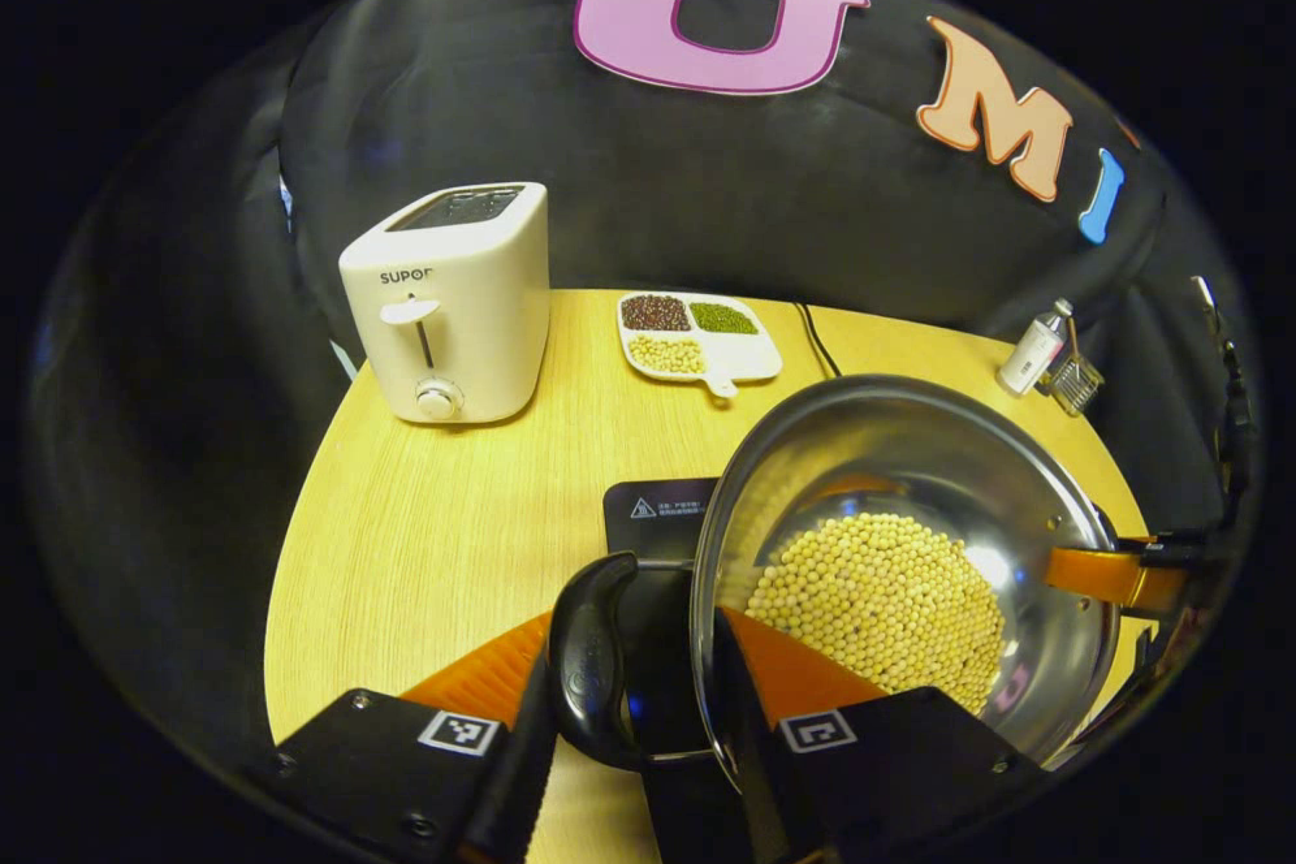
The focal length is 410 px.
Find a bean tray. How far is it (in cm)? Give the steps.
Location: (699, 333)
Edge pixels: (621, 336), (780, 355)
Apparent size = √((780 − 621)² + (355 − 336)²) = 160 px
Real size ≈ 16.0 cm
Distance from the camera = focal length × real size ÷ apparent size = 410 × 16.0 ÷ 160 = 41.0 cm
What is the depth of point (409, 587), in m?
0.215
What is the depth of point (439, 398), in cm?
27.3
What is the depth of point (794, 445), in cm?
18.1
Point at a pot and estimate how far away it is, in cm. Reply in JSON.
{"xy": [914, 535], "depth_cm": 20.6}
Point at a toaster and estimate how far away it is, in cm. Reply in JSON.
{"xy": [452, 301], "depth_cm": 21.9}
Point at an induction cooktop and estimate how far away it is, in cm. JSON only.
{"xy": [660, 502], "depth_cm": 26.0}
